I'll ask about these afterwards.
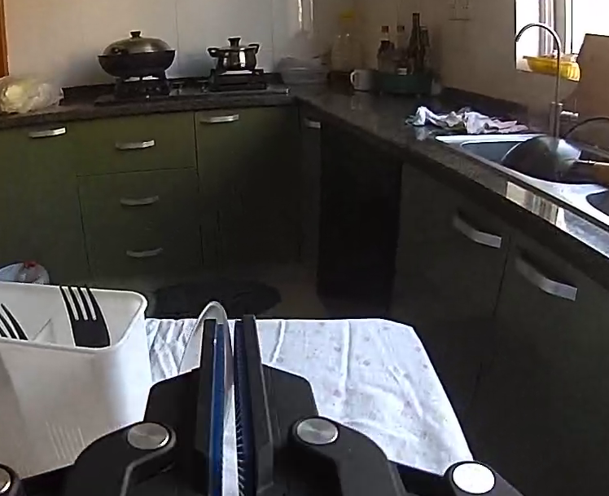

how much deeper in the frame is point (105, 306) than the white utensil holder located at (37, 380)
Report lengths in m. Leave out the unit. 0.047
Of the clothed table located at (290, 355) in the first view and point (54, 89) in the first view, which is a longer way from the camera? point (54, 89) in the first view
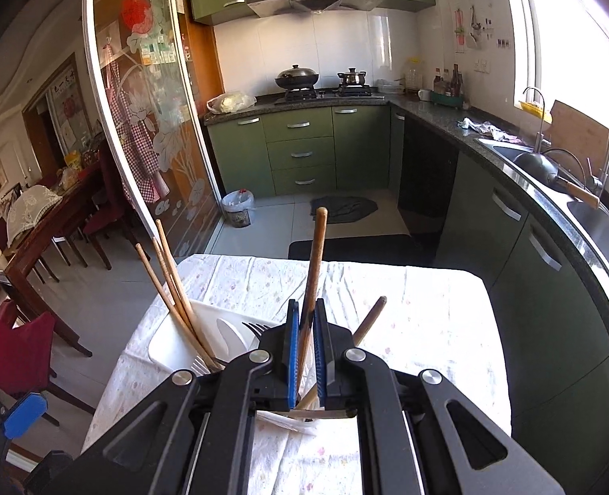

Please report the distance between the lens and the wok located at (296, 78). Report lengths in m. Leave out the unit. 1.402
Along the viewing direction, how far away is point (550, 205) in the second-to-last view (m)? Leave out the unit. 0.676
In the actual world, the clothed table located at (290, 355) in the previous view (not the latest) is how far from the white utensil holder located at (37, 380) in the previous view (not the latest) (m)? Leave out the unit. 0.289
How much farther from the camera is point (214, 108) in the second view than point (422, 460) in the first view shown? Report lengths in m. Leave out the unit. 1.090
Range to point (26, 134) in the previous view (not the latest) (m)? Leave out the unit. 1.611
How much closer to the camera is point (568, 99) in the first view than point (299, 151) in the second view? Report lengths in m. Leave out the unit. 0.489
